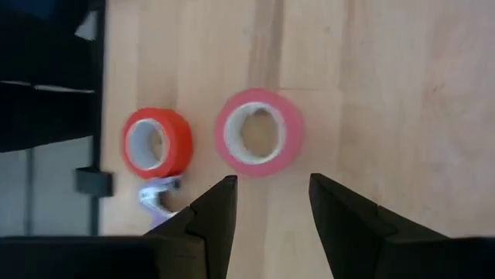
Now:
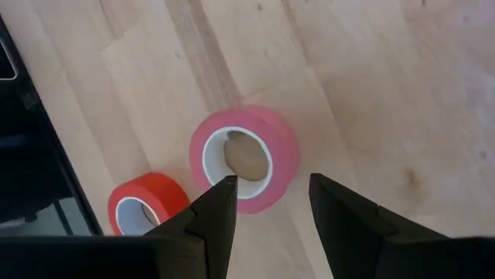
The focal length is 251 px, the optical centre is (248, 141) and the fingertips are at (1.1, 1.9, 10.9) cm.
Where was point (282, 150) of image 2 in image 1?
[291, 140]
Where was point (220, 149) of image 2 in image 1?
[243, 119]
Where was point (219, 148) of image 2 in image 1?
[242, 118]
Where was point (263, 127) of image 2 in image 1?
[287, 116]
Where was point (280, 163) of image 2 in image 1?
[285, 150]
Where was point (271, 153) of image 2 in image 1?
[283, 140]
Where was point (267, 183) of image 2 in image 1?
[269, 159]
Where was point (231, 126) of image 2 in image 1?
[262, 105]
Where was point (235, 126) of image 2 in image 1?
[265, 106]
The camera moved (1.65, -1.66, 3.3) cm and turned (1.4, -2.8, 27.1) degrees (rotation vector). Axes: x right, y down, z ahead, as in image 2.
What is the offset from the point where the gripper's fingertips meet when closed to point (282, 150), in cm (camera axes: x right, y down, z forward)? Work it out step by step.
Same point in image 1: (291, 140)
Lens distortion: small
Corrected for the turn = (291, 140) rotated by (-1.4, 2.8, -27.1) degrees = (299, 123)
Parallax in y = 123 - 150 = -27 px
Pixels from centre = 123 - 141 = -18 px
Depth = (focal length · move down - pixels from centre · move ahead) / parallax = (251 · (-1.66) - (-18) · 3.3) / (-27) = (-416.66 - (-59.4)) / (-27) = -357.26 / (-27) = 13.2 cm
Right of the camera = (x - centre x) · depth / focal length = (282 - 248) · 13.2 / 251 = 1.8 cm
Down from the camera = (y - centre y) · depth / focal length = (150 - 141) · 13.2 / 251 = 0.5 cm
Offset = (right, down, depth) - fingertips = (1.8, 0.5, 13.2) - (1.1, 1.9, 10.9) = (0.7, -1.4, 2.3) cm
Between the fingers? no
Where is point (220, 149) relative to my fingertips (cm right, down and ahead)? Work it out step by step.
Same point in image 1: (243, 119)
Lens distortion: small
Corrected for the turn = (243, 119) rotated by (-1.4, 2.8, -27.1) degrees = (247, 127)
Parallax in x = 247 - 220 = 27 px
Pixels from centre = 247 - 248 = -1 px
Depth = (focal length · move right - pixels from centre · move ahead) / parallax = (251 · 1.65 - (-1) · 3.3) / 27 = (414.15 - (-3.3)) / 27 = 417.45 / 27 = 15.5 cm
Right of the camera = (x - centre x) · depth / focal length = (220 - 248) · 15.5 / 251 = -1.7 cm
Down from the camera = (y - centre y) · depth / focal length = (149 - 141) · 15.5 / 251 = 0.5 cm
Offset = (right, down, depth) - fingertips = (-1.7, 0.5, 15.5) - (1.1, 1.9, 10.9) = (-2.8, -1.4, 4.6) cm
Between the fingers? no
